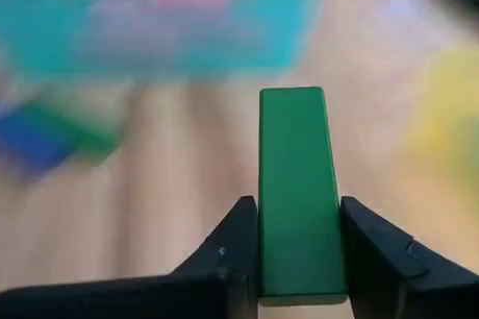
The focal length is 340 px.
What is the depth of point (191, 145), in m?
0.23
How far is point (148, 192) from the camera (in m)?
0.20
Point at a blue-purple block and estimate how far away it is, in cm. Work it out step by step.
Location: (39, 148)
Edge pixels: (7, 153), (23, 119)
Apparent size = sqrt((23 - 7)**2 + (153 - 119)**2) = 38 px
Actual size ~ 2.3 cm
Distance from the camera = focal length * actual size / apparent size = 340 * 2.3 / 38 = 20.6 cm
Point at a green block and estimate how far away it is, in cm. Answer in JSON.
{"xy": [302, 277], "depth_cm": 8.4}
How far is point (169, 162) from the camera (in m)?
0.22
